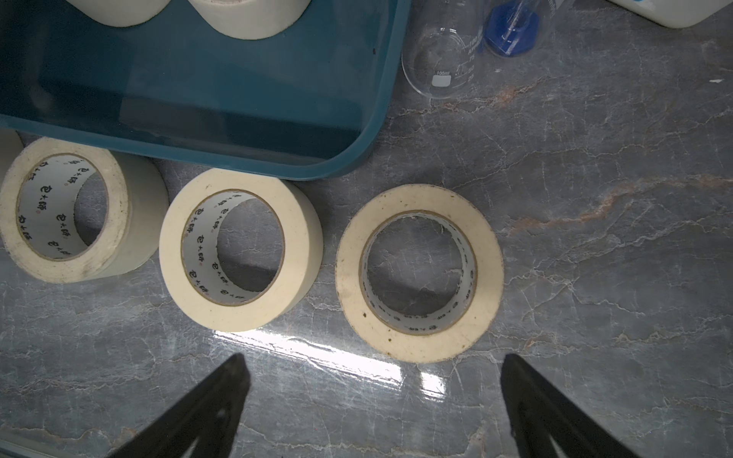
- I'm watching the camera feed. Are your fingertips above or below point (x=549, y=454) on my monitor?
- above
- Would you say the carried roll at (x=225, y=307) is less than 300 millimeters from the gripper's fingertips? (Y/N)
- Y
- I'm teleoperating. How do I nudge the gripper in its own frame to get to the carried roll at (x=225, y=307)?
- left 108 millimeters, down 49 millimeters, forward 80 millimeters
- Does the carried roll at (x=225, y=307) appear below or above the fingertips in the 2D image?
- above
